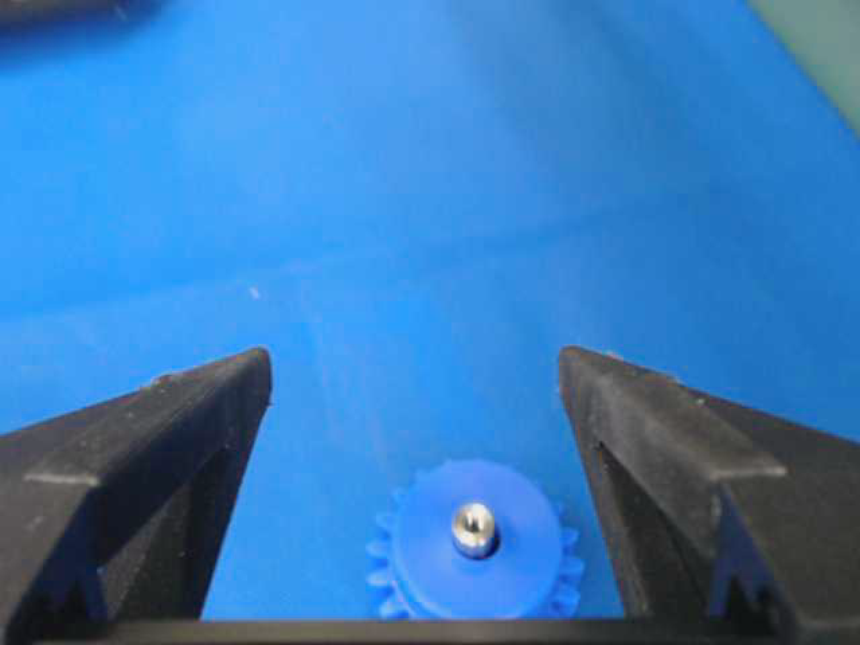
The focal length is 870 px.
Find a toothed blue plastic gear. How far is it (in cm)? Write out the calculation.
Pixel: (425, 581)
Edge pixels: (372, 540), (576, 538)
Apparent size = sqrt((576 - 372)^2 + (540 - 538)^2) = 204 px
Real size ≈ 6.0 cm
Distance from the camera = focal length * real size / apparent size = 870 * 6.0 / 204 = 25.6 cm
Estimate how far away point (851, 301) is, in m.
0.350
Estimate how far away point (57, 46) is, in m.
0.447
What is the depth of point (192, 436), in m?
0.112
